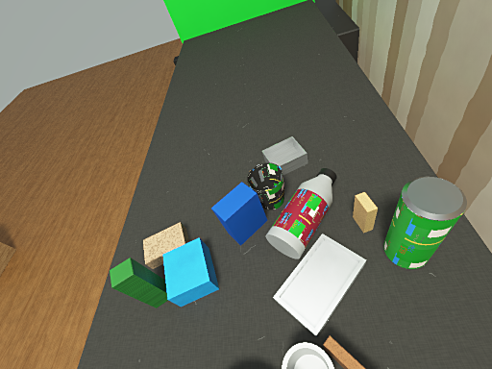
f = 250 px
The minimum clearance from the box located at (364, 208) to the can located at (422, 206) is 22 millimeters.
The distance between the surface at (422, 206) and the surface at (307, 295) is 184 millimeters.
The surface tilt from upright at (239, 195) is 90 deg.
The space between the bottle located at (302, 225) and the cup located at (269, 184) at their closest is 19 millimeters.
